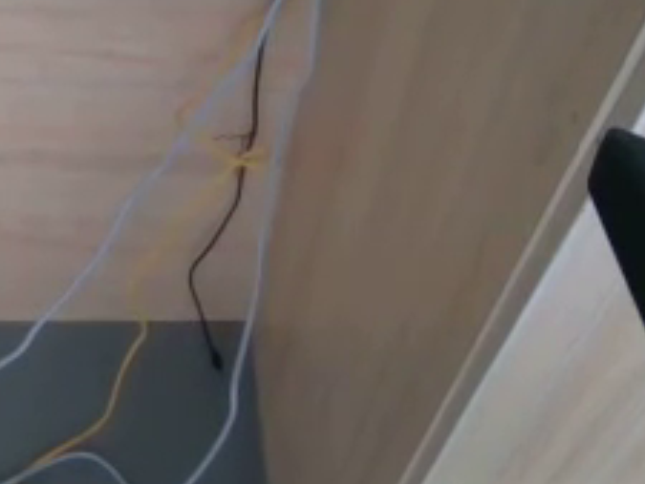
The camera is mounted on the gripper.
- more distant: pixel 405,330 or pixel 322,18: pixel 322,18
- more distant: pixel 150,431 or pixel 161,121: pixel 150,431
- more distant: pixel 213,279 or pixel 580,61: pixel 213,279
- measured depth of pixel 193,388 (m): 1.194
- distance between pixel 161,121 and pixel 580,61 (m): 0.609
